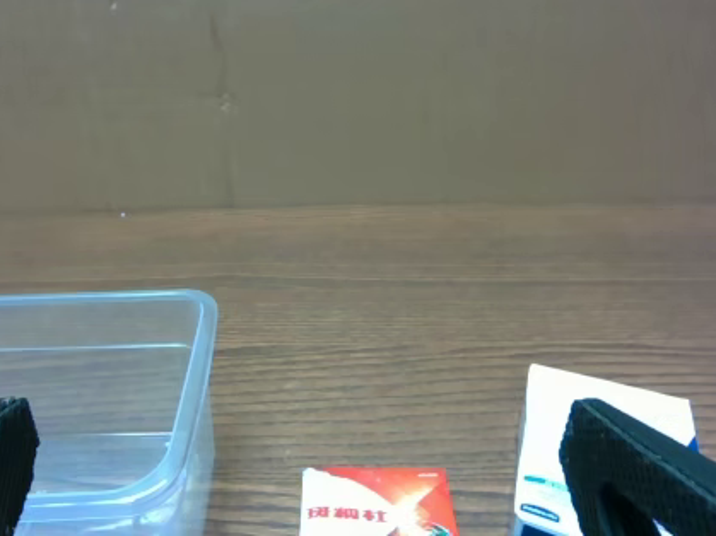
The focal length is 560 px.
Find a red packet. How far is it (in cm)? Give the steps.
Location: (361, 501)
Edge pixels: (303, 501), (450, 501)
Size in the image = 450 - 303 = 147 px
Physical size: about 6.7 cm
Distance = focal length * physical size / size in the image = 560 * 6.7 / 147 = 25.5 cm
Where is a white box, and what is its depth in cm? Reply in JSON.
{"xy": [559, 388], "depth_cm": 30.2}
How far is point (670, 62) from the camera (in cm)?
53.7
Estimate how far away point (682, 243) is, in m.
0.512
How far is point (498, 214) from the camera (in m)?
0.590
